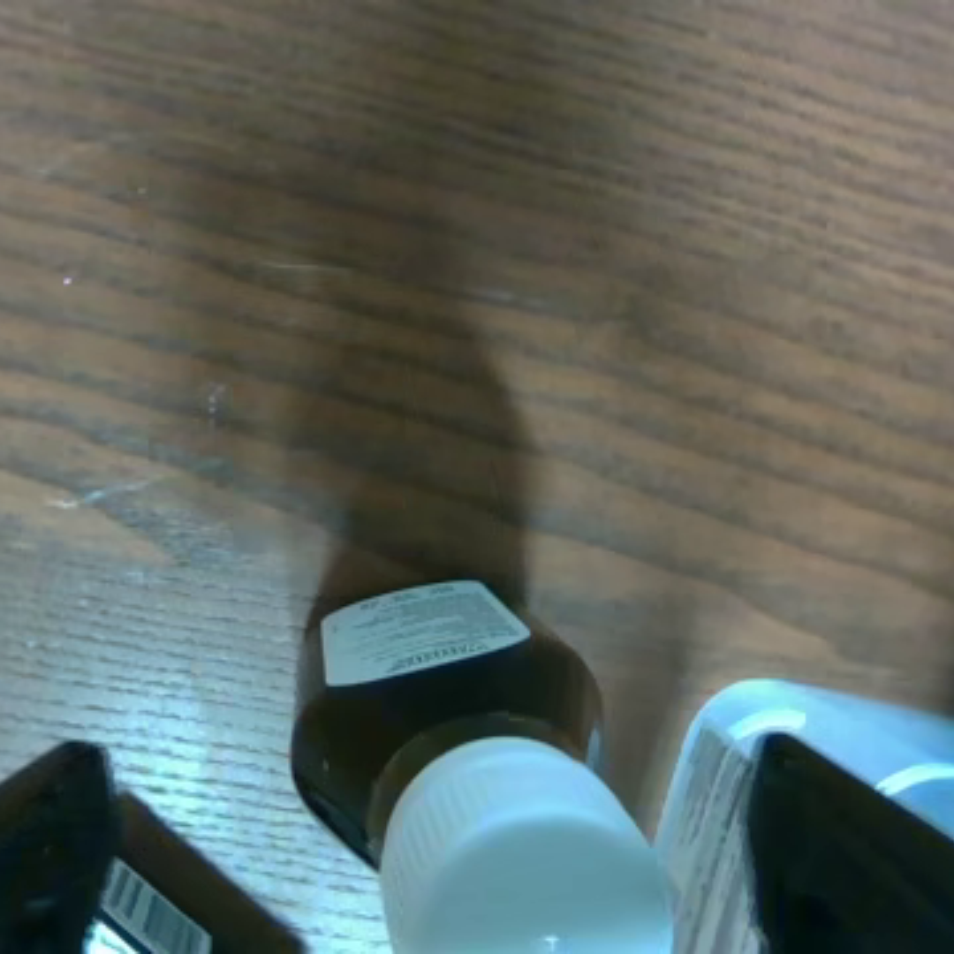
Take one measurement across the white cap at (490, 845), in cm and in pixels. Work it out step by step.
Real size ≈ 2.9 cm
Edge pixels: (385, 845), (647, 845)
Apparent size = 647 - 385 = 262 px
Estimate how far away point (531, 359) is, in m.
0.197
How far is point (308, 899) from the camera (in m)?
0.199
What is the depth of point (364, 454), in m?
0.194
